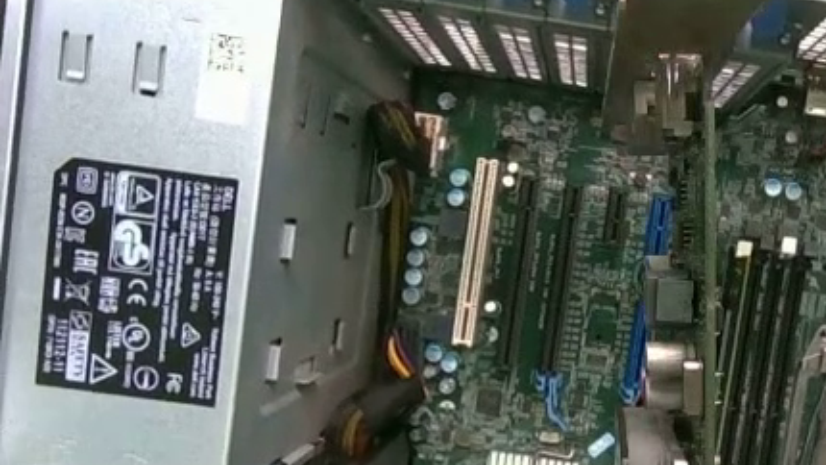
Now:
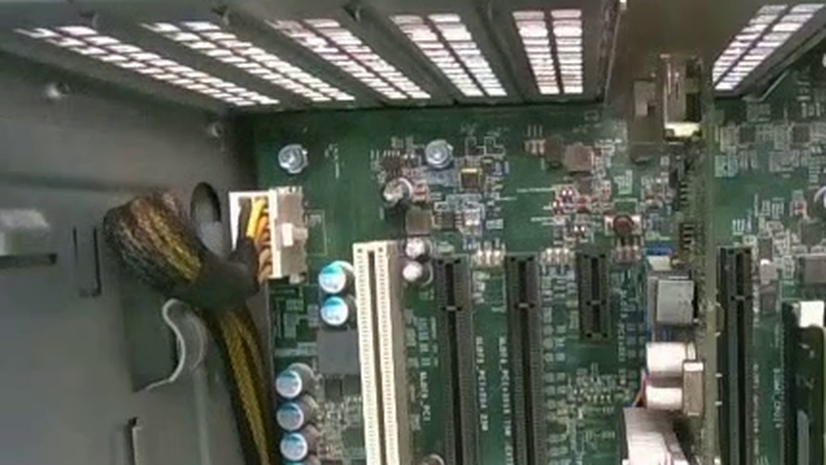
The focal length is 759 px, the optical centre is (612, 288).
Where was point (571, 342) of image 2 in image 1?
[595, 246]
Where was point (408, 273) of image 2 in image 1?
[505, 182]
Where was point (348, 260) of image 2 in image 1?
[469, 168]
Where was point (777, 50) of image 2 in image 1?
[742, 87]
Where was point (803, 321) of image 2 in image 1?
[738, 253]
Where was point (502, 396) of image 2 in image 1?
[546, 272]
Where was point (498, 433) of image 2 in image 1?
[539, 294]
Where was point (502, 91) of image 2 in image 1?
[584, 83]
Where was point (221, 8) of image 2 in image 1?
[481, 16]
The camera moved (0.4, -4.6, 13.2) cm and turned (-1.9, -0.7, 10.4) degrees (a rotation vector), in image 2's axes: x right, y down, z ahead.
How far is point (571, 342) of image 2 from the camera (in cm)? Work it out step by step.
Match in image 1: (595, 246)
Lens distortion: small
With the camera's turn undone = (595, 246) rotated by (1.9, 0.7, -10.4) degrees = (595, 224)
Parallax in y = 224 - 342 = -118 px
Pixels from centre = 224 - 288 = -64 px
Depth = (focal length · move down - pixels from centre · move ahead) / parallax = (759 · (-4.6) - (-64) · 13.2) / (-118) = (-3491.4 - (-844.8)) / (-118) = -2646.6 / (-118) = 22.4 cm
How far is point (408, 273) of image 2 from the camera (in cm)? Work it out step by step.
Match in image 1: (505, 182)
Lens distortion: small
With the camera's turn undone = (505, 182) rotated by (1.9, 0.7, -10.4) degrees = (494, 177)
Parallax in y = 177 - 273 = -96 px
Pixels from centre = 177 - 288 = -111 px
Depth = (focal length · move down - pixels from centre · move ahead) / parallax = (759 · (-4.6) - (-111) · 13.2) / (-96) = (-3491.4 - (-1465.2)) / (-96) = -2026.2 / (-96) = 21.1 cm
